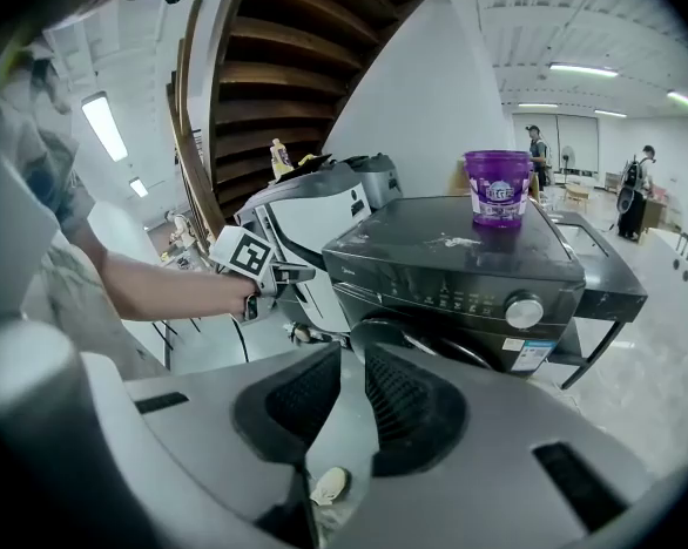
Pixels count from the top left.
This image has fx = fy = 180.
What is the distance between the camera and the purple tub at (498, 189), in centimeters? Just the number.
28
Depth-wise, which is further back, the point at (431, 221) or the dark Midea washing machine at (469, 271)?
point at (431, 221)
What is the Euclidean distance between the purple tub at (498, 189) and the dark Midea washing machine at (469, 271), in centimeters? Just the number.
22
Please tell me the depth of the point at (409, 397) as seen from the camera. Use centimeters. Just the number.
8
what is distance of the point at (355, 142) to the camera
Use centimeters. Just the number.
154
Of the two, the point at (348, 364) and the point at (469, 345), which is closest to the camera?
point at (469, 345)
